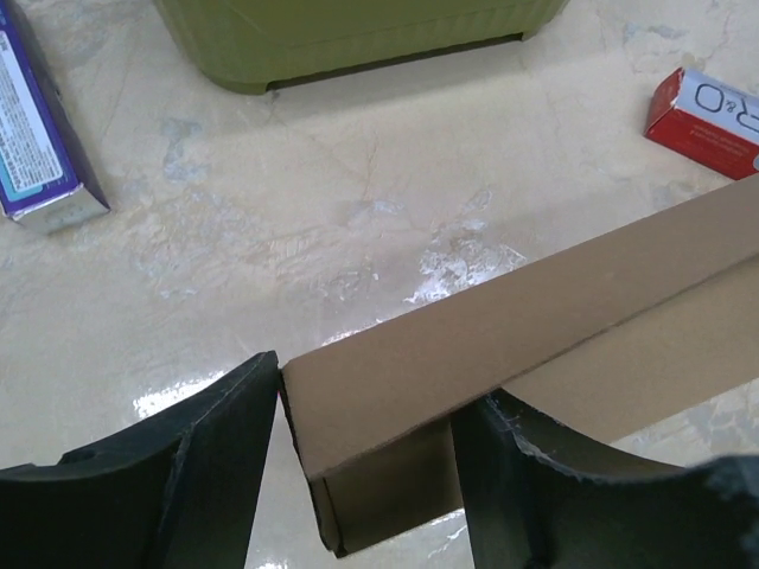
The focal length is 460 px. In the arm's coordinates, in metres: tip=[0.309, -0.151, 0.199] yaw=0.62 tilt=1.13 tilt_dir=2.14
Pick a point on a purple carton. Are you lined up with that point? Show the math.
Purple carton: pixel (37, 132)
Spot straight below the gripper: (361, 364)
Error right in the picture ≈ -0.209 m
Error up in the picture ≈ 0.167 m
Picture right, in the arm's axes = (cos(yaw), sin(yaw)) = (cos(0.62), sin(0.62)) = (0.814, 0.581)
Picture up, in the arm's axes = (-sin(yaw), cos(yaw)) = (-0.581, 0.814)
Move = error right · picture right + error up · picture up = -0.209 · (0.814, 0.581) + 0.167 · (-0.581, 0.814) = (-0.267, 0.015) m
Target = tip + move = (0.309, -0.151) + (-0.267, 0.015) = (0.042, -0.136) m
Length of the move = √((-0.267)² + 0.015²) = 0.267 m
Lined up (within 0.02 m)? 0.267 ≥ 0.02, so no
